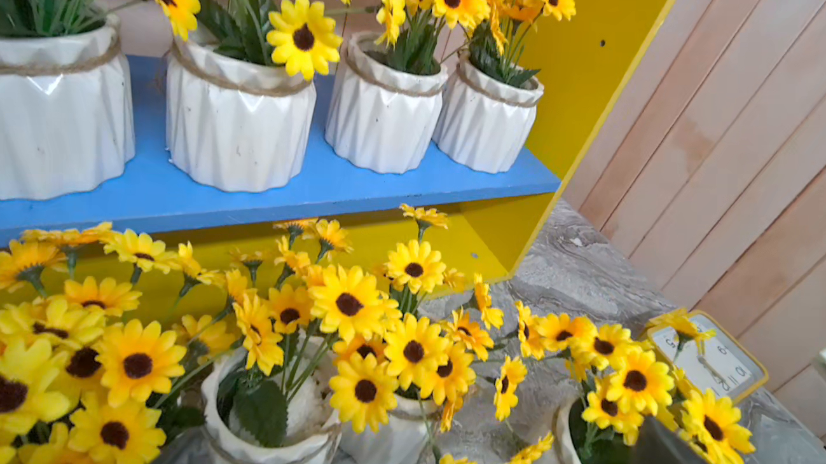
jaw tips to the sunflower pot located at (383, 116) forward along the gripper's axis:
24.7 cm.
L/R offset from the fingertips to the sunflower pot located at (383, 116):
Left by 2.8 cm.
